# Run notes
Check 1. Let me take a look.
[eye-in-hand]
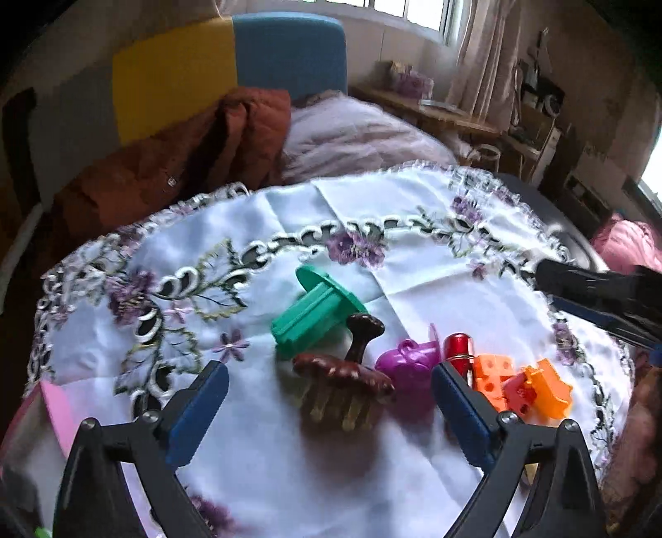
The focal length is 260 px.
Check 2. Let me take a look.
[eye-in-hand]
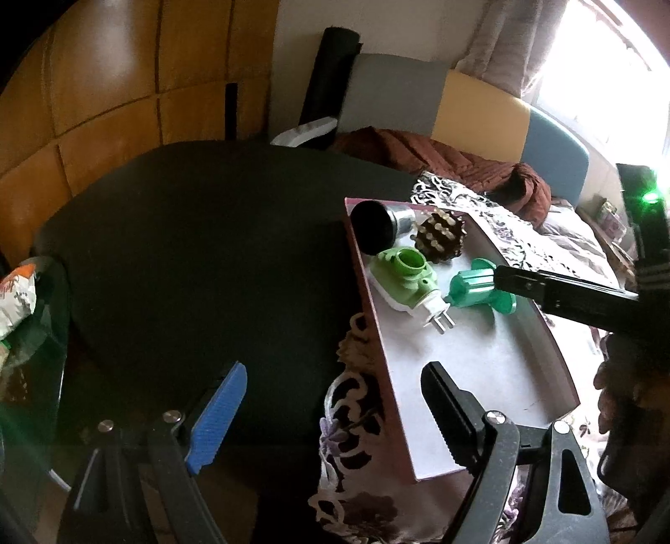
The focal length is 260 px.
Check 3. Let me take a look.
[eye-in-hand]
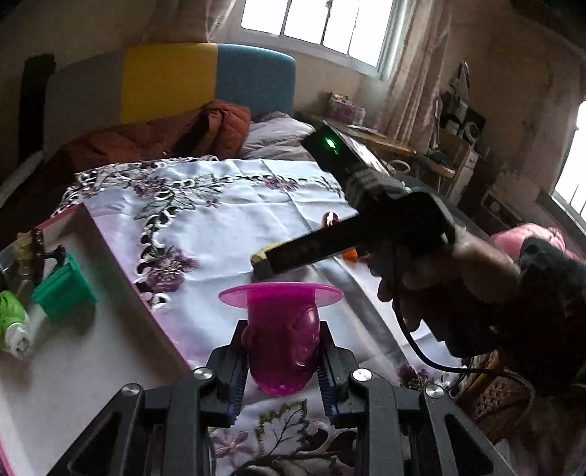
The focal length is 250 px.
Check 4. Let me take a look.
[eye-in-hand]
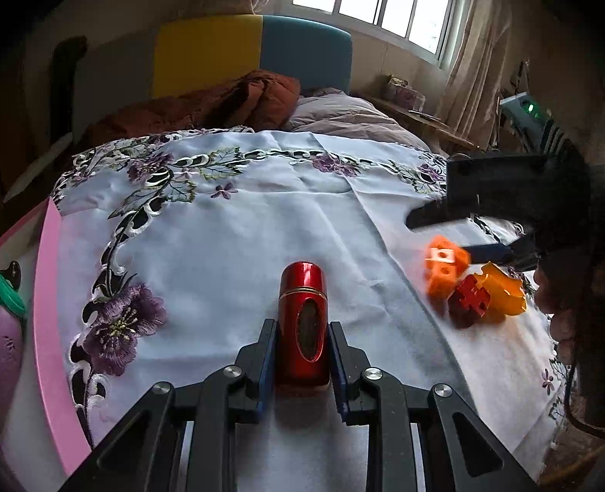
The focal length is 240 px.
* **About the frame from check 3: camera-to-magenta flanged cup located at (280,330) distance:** 0.092 m.
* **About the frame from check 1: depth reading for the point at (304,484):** 0.127 m.
